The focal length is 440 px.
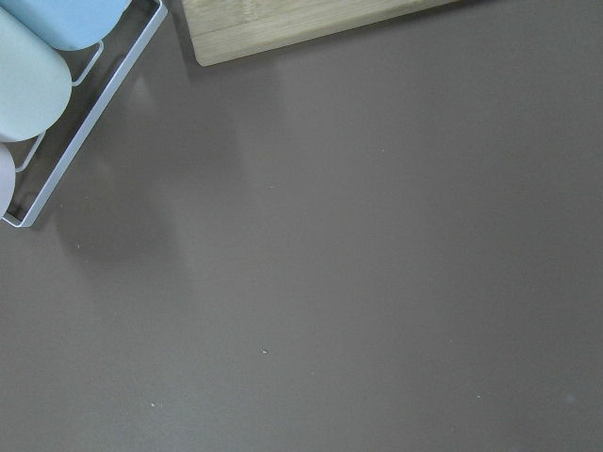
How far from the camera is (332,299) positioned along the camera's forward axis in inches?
14.92

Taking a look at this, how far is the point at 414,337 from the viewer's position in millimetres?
378

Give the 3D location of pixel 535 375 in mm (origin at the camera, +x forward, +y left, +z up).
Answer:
(376, -201, -126)

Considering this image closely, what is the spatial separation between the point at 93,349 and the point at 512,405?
0.368 meters

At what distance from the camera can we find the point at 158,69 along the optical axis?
37.7 centimetres

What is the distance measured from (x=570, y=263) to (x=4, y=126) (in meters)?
0.438

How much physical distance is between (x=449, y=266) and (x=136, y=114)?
0.300m

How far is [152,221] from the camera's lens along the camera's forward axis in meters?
0.381

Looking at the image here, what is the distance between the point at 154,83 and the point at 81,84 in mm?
62

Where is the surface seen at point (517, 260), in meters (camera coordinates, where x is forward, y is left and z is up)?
(0.373, -0.184, -0.027)

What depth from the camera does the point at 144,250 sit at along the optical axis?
382mm

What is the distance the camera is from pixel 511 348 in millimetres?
376

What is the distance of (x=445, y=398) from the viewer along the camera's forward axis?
0.379 metres

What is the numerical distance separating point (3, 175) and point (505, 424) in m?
0.434

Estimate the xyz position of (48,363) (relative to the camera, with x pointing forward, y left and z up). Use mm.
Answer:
(388, 225, -119)

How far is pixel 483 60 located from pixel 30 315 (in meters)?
0.451

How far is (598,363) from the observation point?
37.4cm

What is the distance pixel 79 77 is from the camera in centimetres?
36.8
